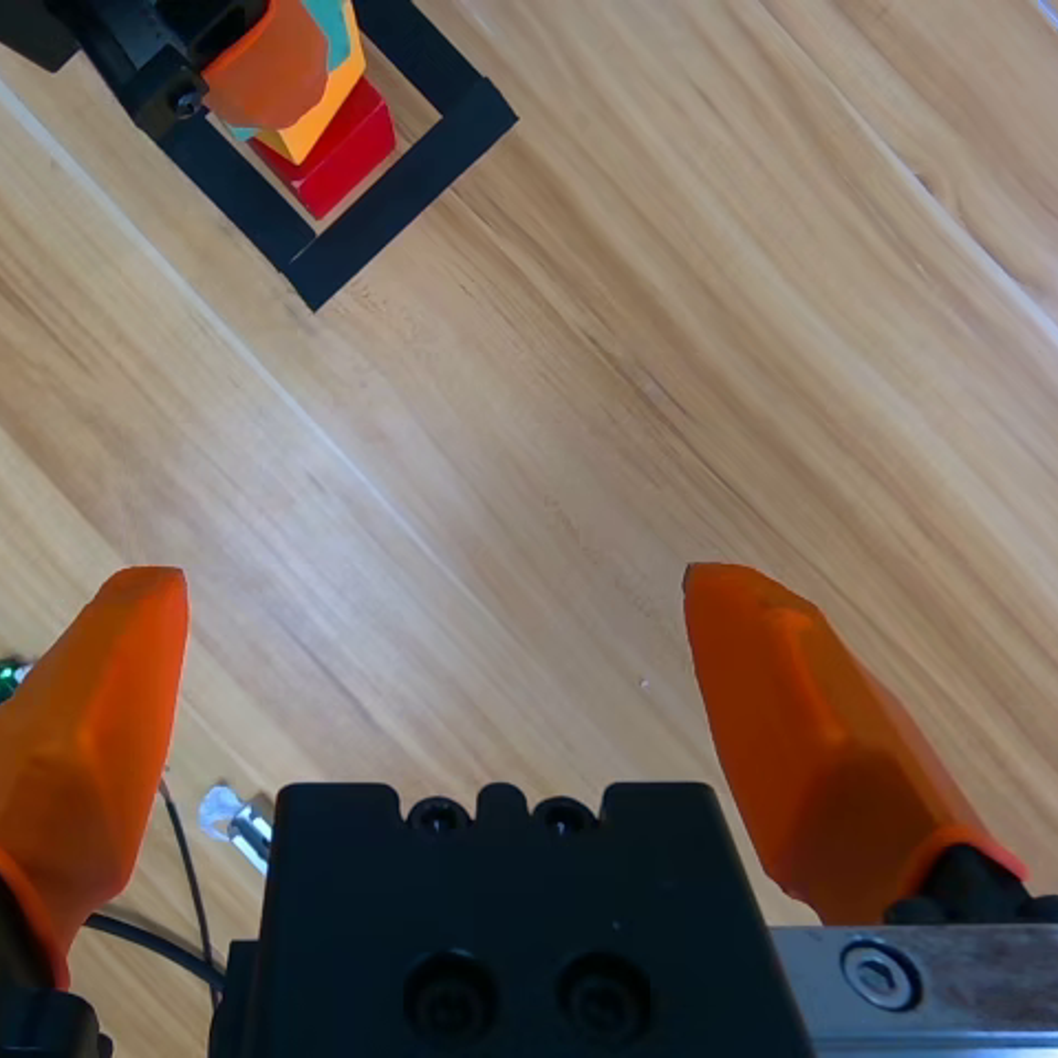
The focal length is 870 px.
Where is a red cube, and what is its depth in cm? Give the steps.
Location: (355, 142)
Opposite edges: (285, 182), (381, 98)
Size in the image = √((381 - 285)² + (182 - 98)²) = 128 px
Physical size ≈ 4.1 cm
Distance = focal length × physical size / size in the image = 870 × 4.1 / 128 = 27.9 cm
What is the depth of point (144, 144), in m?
0.323
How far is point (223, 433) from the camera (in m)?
0.330
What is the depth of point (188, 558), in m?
0.335
